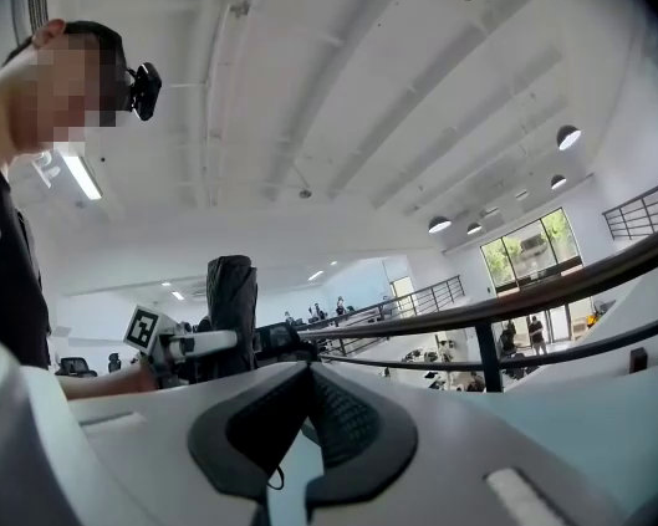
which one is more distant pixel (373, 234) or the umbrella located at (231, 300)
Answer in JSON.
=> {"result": "pixel (373, 234)"}
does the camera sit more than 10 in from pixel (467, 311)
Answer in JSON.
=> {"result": true}
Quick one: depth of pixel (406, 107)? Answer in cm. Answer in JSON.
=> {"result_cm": 245.6}
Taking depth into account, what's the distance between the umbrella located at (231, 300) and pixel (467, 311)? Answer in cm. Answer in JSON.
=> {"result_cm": 75.6}
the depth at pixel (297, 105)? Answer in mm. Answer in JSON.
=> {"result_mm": 2086}
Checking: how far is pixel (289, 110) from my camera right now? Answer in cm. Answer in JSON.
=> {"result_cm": 211.9}
